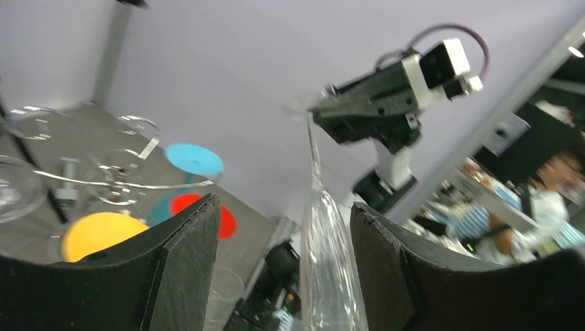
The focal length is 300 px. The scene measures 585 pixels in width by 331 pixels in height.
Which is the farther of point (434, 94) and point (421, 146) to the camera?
point (421, 146)

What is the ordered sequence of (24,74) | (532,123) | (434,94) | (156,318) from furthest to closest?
(532,123) → (24,74) → (434,94) → (156,318)

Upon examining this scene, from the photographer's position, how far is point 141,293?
68 mm

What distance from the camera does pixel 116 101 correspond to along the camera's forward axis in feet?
3.214

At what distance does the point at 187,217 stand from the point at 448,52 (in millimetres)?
308

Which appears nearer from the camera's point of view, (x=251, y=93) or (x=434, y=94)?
(x=434, y=94)

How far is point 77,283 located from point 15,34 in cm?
88.8

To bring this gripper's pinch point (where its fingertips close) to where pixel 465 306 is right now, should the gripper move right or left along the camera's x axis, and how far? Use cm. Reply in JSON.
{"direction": "right", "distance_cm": 3.6}

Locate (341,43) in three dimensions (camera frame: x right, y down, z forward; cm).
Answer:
(12.9, -31.9, 77.2)

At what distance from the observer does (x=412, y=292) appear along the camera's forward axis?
7.5 centimetres

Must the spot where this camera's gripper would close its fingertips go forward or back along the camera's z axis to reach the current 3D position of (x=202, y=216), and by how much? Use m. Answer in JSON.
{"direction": "back", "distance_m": 0.035}

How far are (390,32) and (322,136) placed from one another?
1.048 ft

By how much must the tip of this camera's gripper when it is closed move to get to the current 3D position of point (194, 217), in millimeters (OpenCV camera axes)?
(-33, 0, -41)

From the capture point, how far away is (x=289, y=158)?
0.911 metres

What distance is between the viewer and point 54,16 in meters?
0.702

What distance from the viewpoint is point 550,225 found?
4.100ft

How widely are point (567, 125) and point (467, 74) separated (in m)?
0.670

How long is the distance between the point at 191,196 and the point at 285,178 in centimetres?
61.0

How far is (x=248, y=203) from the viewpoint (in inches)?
37.80

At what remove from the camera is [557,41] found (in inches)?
27.08

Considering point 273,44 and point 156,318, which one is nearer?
point 156,318

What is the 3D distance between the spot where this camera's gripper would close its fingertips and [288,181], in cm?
78.9

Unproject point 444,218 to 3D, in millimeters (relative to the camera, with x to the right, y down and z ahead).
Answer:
(859, 294, 1673)

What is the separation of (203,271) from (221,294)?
59.6 cm

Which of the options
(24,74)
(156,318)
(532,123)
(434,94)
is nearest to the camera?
(156,318)

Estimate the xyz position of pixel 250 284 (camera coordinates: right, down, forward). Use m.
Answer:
(-0.099, 0.281, 0.706)

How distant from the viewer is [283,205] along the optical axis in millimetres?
968
